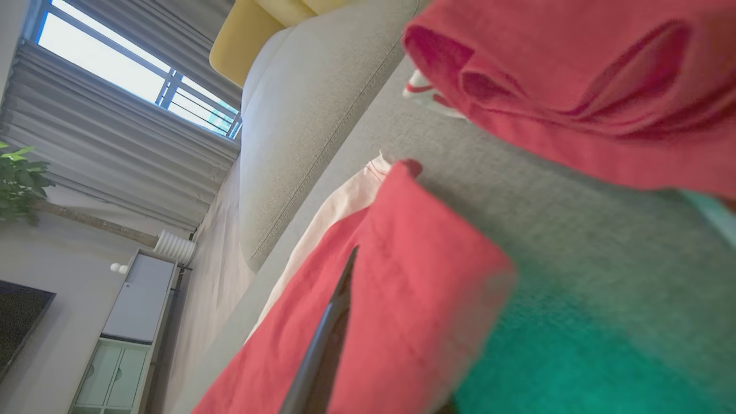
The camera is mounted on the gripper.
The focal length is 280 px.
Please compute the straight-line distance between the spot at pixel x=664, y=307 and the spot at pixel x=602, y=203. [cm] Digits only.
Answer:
3.4
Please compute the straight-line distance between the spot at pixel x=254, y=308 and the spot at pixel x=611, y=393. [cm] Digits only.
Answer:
26.9
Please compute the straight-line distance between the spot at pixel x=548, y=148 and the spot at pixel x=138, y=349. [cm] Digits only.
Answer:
257.9
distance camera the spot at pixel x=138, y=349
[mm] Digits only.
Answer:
1893
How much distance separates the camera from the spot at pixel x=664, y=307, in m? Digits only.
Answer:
0.069
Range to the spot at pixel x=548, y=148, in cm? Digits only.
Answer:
9.6
